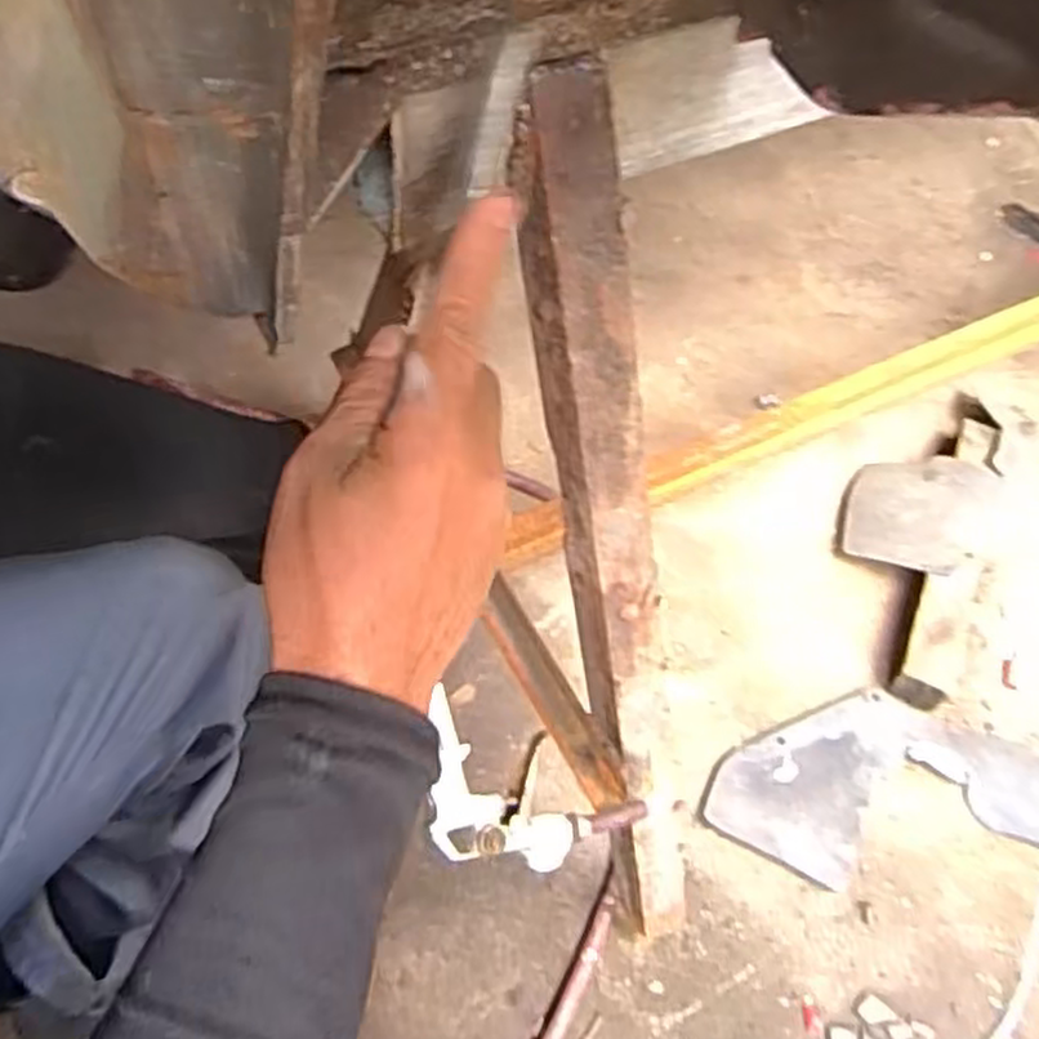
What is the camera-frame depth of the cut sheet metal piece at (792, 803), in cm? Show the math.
Edge pixels: (880, 690), (803, 877)
Actual size parallel to the image plane ~ 18.0 cm
Apparent size = sqrt((880 - 803)**2 + (877 - 690)**2) = 202 px
Focal length ~ 950 px
Distance from the camera = focal length * actual size / apparent size = 950 * 18.0 / 202 = 84.7 cm
